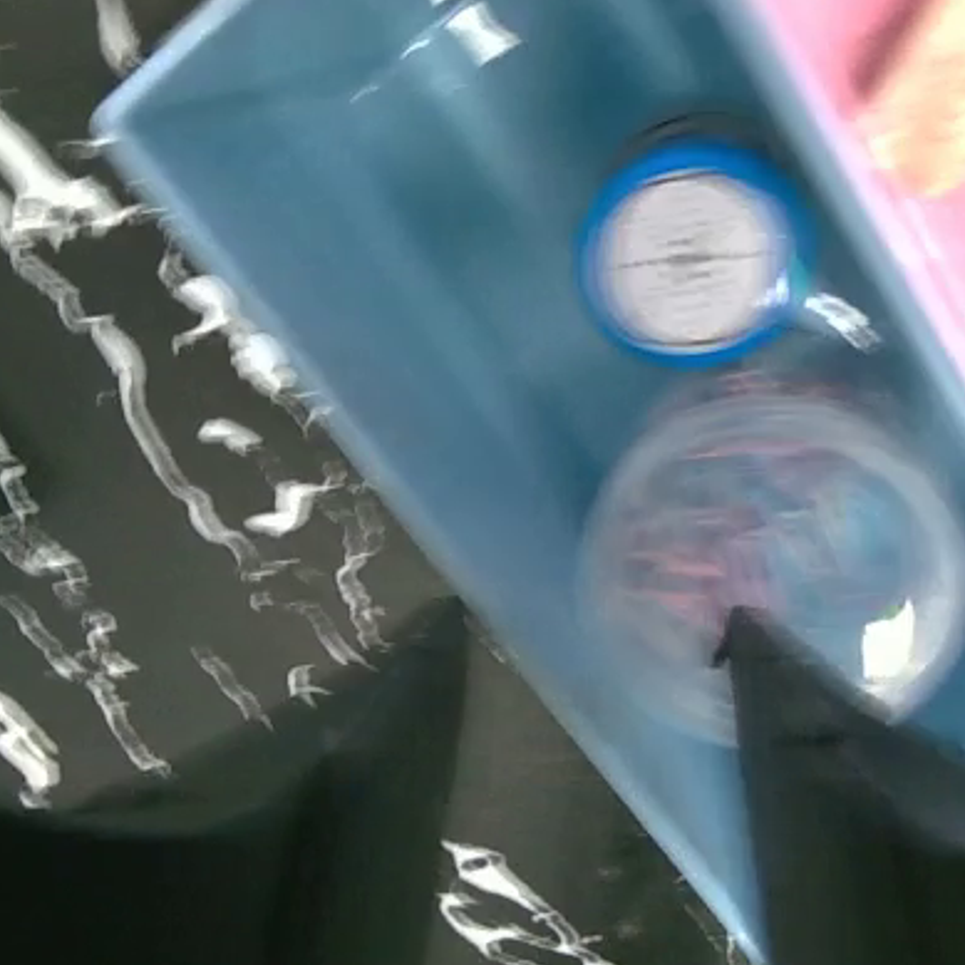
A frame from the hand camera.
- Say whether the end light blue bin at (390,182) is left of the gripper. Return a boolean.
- true
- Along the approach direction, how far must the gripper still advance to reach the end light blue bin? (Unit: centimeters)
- about 8.2 centimetres
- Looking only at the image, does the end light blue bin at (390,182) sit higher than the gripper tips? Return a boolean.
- true
